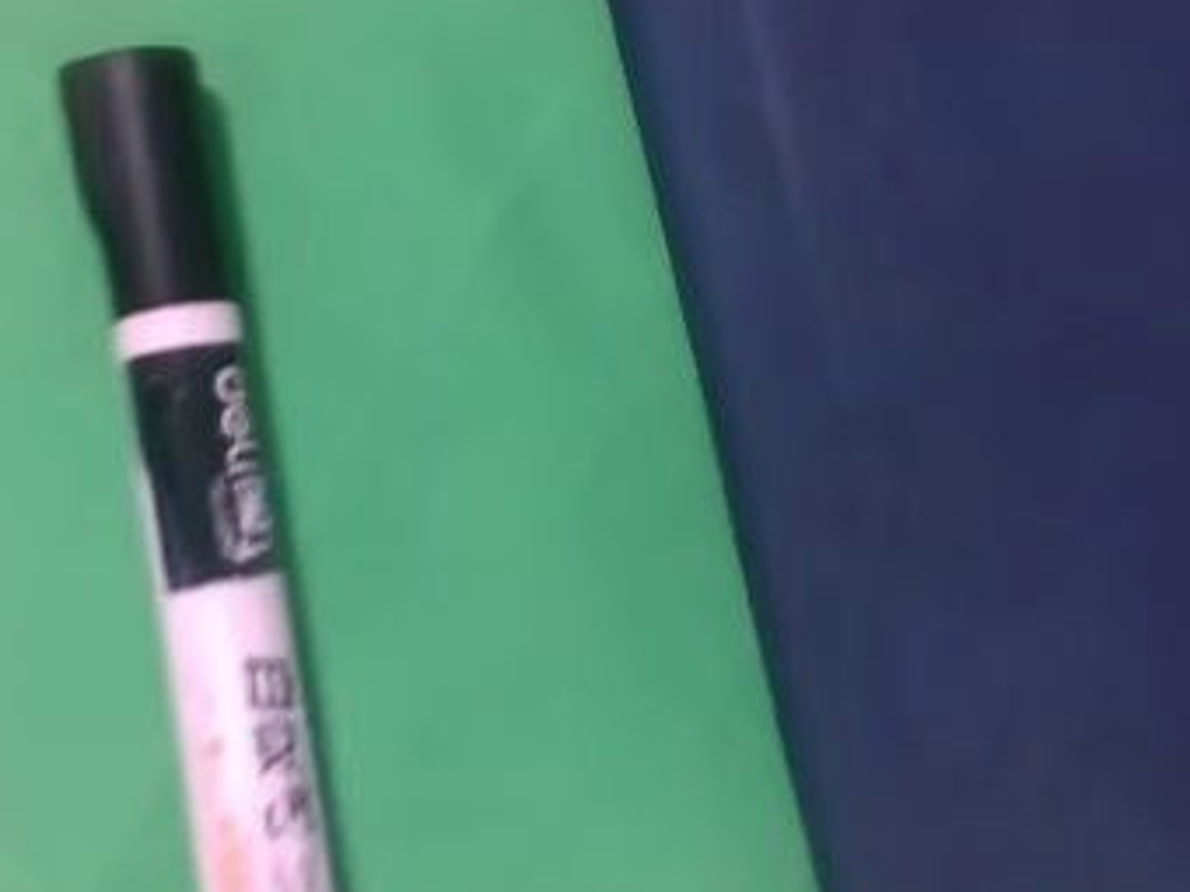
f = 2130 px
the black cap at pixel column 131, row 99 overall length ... 31 mm
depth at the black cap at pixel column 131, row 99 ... 252 mm
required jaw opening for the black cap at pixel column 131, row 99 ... 15 mm
